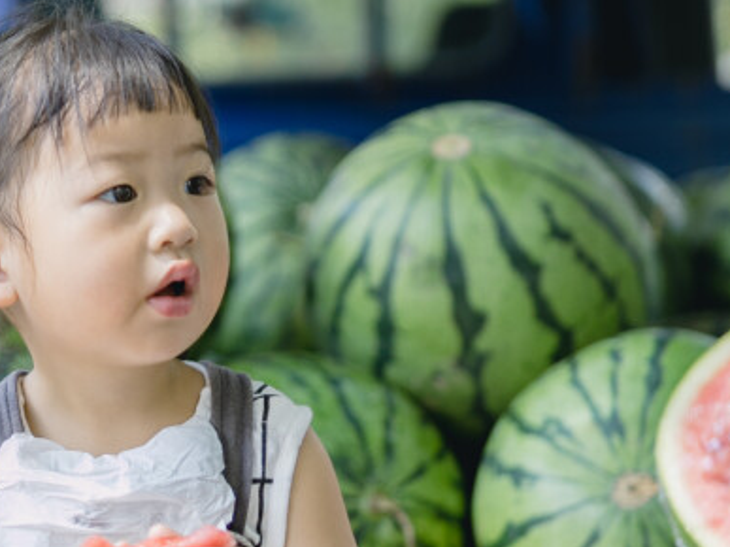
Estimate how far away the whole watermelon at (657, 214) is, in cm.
410.2
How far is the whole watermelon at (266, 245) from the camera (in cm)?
379.1
